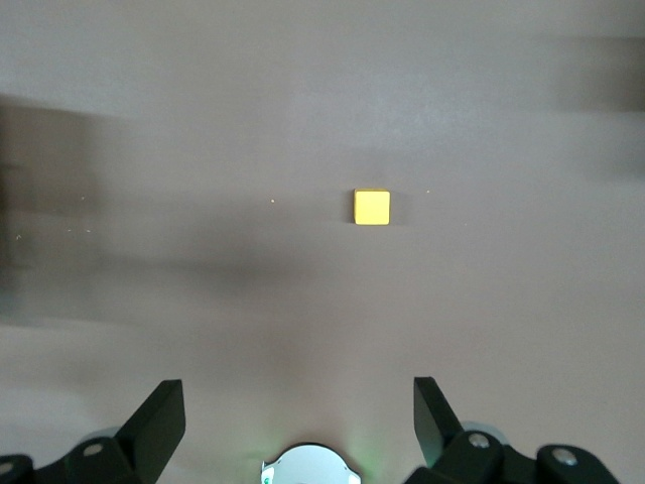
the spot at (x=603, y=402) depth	690 millimeters
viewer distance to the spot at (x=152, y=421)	122 millimeters
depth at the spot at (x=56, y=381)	719 millimeters
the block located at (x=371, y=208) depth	577 millimeters
